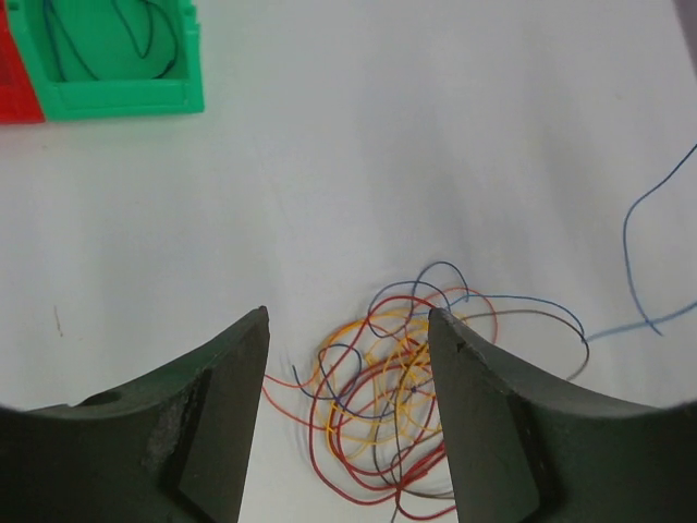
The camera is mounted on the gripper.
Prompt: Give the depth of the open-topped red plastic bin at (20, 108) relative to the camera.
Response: approx. 12.4in

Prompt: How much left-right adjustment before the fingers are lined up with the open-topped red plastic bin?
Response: 9.7in left

